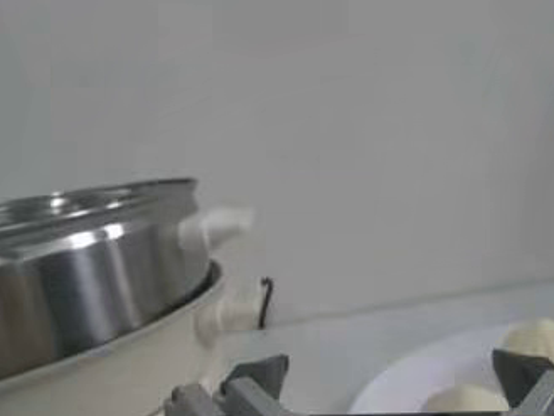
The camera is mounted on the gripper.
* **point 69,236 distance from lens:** 32.4 cm
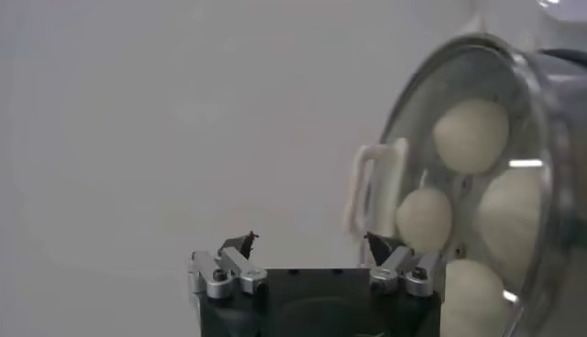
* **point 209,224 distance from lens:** 53.9 cm
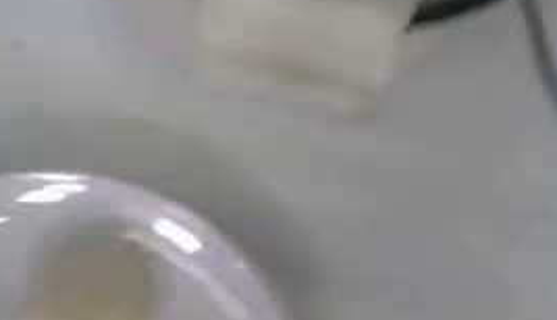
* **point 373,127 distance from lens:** 47.5 cm
